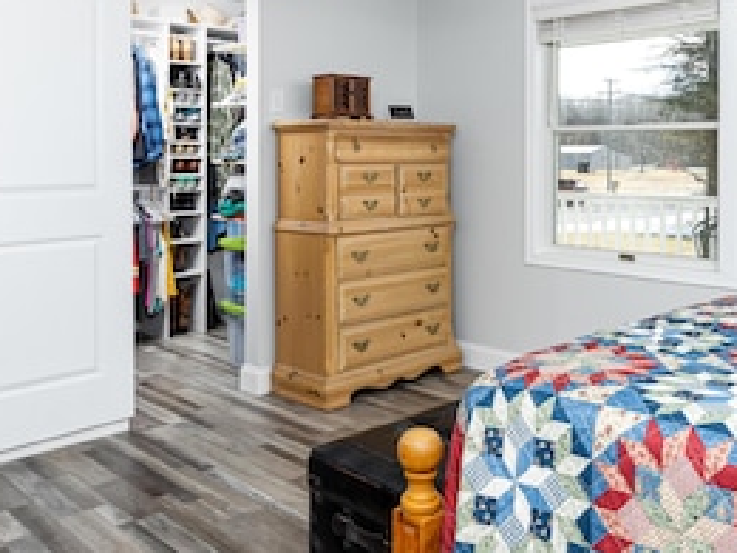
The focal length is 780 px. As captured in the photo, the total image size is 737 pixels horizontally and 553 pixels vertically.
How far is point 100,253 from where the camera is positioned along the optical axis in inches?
144

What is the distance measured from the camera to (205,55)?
18.0 ft

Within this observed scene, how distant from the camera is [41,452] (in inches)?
142

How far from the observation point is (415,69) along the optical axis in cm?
485

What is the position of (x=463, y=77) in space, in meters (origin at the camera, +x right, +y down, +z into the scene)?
(0.59, -1.22, 4.57)

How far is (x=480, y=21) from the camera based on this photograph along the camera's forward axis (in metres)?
4.43

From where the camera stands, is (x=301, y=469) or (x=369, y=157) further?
(x=369, y=157)

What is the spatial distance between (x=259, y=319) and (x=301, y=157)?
0.91 m

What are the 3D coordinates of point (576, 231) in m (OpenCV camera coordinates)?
(1.18, -0.27, 4.29)

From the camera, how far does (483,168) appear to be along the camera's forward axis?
4.53m

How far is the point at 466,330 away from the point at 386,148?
4.12 ft

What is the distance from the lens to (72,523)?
2952mm

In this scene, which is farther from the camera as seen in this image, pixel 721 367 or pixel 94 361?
pixel 94 361

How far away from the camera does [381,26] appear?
462 cm

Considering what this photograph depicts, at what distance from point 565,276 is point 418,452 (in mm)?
2700

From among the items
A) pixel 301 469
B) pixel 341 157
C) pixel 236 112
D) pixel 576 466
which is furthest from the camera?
pixel 236 112

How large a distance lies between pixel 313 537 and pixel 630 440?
1.15 m

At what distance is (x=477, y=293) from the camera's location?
4651 mm

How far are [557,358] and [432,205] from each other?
2790 millimetres

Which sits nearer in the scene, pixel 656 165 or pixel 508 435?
pixel 508 435

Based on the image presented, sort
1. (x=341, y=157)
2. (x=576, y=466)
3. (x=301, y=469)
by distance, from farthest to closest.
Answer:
(x=341, y=157)
(x=301, y=469)
(x=576, y=466)

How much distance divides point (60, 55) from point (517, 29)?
237 centimetres

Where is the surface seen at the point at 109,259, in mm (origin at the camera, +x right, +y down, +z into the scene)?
(-1170, -106, 3694)
